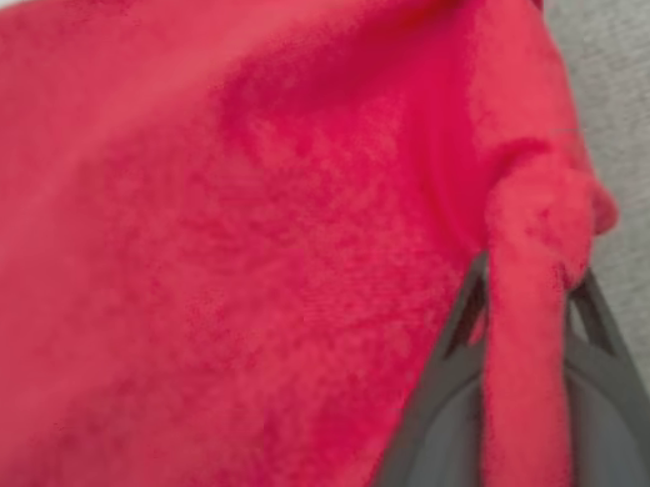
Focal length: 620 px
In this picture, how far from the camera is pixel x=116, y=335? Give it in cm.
13.8 cm
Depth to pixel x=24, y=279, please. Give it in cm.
14.9 cm
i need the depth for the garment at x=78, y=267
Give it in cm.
14.4 cm
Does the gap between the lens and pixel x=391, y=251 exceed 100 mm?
Yes
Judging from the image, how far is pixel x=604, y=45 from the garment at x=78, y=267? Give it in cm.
12.2 cm
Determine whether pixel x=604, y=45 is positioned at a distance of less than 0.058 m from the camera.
No
